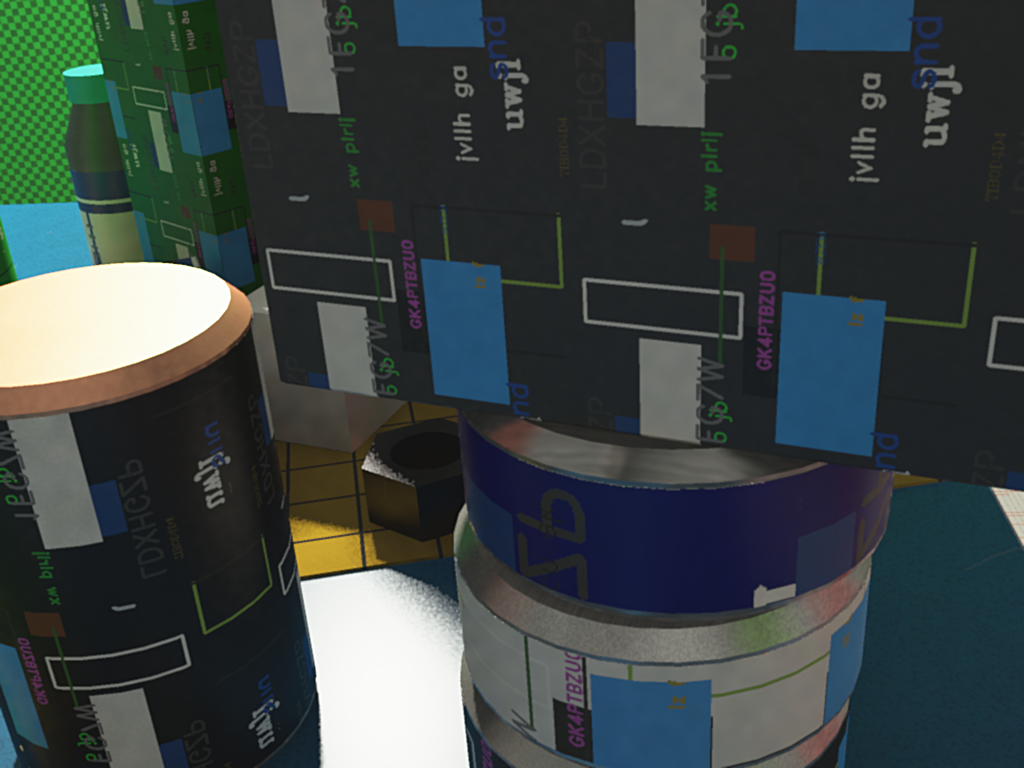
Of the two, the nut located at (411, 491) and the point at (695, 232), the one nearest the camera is the point at (695, 232).
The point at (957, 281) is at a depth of 6.0 inches.
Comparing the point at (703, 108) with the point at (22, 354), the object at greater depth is the point at (22, 354).
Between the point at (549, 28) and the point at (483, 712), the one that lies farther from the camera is the point at (483, 712).
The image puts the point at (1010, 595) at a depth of 12.1 inches.
